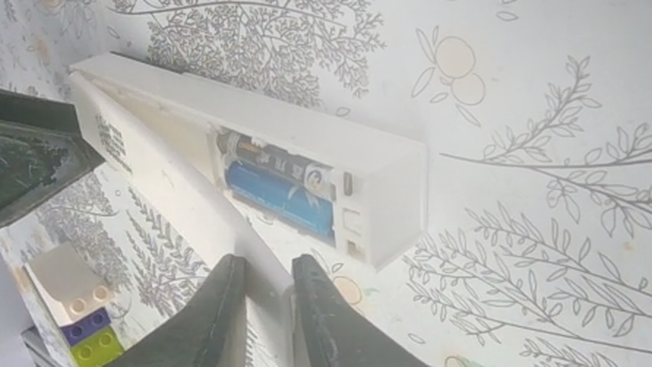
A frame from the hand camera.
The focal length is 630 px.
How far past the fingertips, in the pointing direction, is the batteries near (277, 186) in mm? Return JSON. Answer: {"answer_mm": 30}
